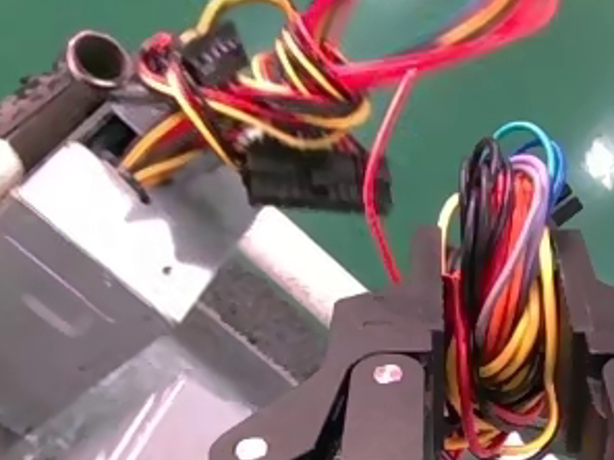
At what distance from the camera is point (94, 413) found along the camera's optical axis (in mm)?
438

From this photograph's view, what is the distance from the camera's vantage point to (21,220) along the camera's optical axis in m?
0.34

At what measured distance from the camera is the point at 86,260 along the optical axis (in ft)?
1.12

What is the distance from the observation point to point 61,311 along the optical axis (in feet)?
1.19

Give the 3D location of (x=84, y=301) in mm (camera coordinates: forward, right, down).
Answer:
(355, -82, 27)

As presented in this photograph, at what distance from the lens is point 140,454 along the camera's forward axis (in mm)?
440

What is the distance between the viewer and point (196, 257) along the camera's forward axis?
1.185ft

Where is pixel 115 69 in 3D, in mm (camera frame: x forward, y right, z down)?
(429, -85, -73)

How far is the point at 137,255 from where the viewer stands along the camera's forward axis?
0.35 meters

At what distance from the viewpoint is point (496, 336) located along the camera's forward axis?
13.5 centimetres

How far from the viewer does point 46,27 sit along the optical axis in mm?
1480
